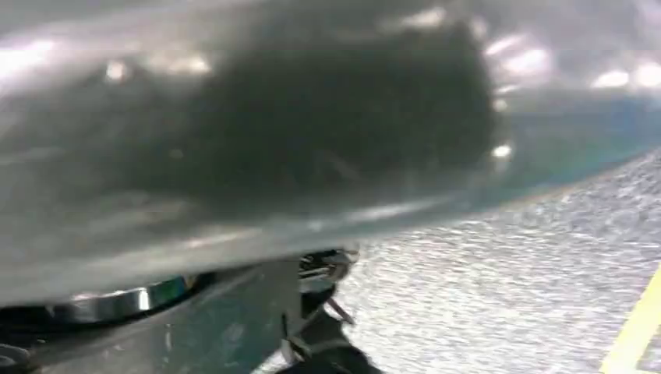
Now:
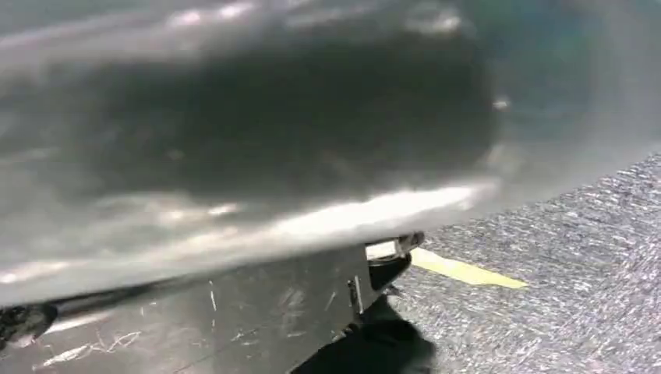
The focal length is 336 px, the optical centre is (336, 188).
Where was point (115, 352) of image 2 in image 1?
out of view
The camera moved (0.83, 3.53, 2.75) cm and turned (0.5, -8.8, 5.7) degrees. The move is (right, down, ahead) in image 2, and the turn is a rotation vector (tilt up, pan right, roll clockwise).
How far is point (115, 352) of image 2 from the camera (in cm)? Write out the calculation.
In image 1: out of view, so can't triangulate
Depth by eye ≈ 11.5 cm
